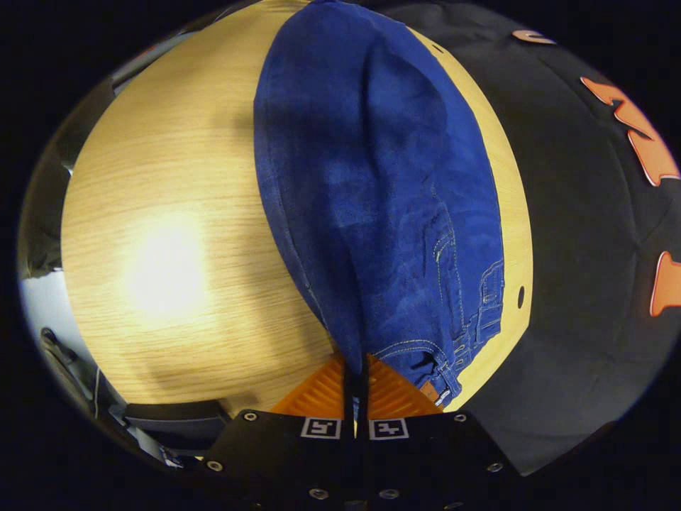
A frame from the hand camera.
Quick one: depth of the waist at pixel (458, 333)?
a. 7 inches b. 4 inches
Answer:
a
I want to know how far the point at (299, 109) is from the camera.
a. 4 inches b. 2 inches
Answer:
a
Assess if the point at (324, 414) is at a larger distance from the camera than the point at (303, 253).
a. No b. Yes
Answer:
a
